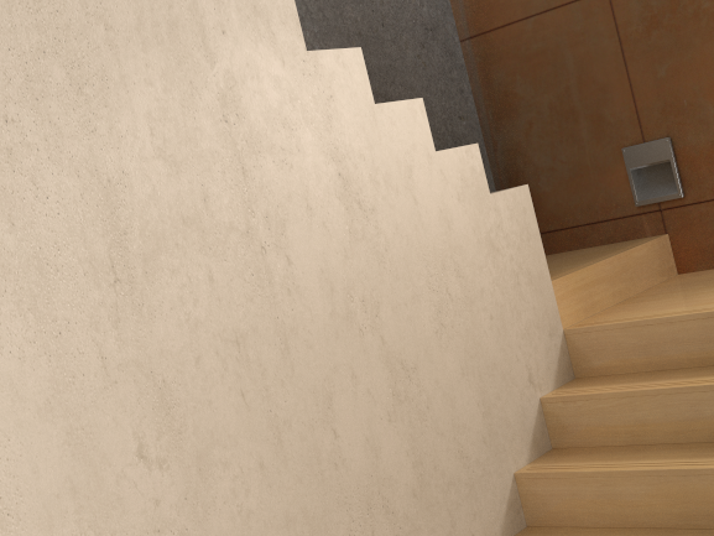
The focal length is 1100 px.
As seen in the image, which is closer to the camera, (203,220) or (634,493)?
(203,220)

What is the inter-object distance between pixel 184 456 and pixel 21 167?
78 cm

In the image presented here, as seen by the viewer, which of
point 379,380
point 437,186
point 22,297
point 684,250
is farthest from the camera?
point 684,250

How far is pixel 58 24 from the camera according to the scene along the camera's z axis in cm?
254

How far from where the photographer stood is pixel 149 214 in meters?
2.66

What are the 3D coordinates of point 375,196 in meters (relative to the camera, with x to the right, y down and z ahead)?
(0.06, -0.22, 3.30)

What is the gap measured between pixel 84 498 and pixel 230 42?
4.12 ft

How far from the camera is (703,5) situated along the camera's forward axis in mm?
4417

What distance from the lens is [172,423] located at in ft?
8.61

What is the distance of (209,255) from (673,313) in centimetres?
174

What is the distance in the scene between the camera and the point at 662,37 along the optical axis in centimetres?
455

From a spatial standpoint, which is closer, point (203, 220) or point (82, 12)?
point (82, 12)

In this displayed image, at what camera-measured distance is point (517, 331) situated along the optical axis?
12.3 feet

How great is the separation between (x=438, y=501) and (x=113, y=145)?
1.47 metres

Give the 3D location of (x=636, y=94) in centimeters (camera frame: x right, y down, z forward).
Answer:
(119, -74, 468)

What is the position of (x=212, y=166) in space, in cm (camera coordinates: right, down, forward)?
(-38, -26, 283)

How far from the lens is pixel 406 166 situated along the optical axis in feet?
11.3

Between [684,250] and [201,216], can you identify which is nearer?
[201,216]

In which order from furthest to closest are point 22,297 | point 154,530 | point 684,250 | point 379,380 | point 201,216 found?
point 684,250
point 379,380
point 201,216
point 154,530
point 22,297

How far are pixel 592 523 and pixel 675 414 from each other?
0.43m

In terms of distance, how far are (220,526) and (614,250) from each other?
7.97 ft

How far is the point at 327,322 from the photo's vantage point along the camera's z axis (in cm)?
307

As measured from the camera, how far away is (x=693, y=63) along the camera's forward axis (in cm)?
449
